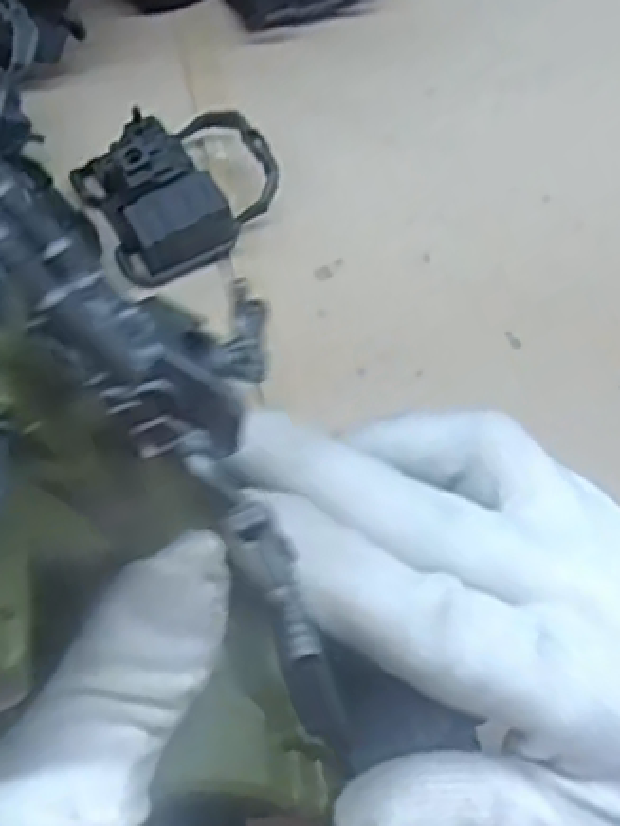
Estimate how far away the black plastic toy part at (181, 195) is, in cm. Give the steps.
Endpoints: (116, 262), (278, 166)
True size ≈ 7.6 cm
Size in the image = sqrt((278 - 116)^2 + (262 - 166)^2) = 188 px
Focal length ≈ 1050 px
Distance = focal length * true size / size in the image = 1050 * 7.6 / 188 = 42.4 cm
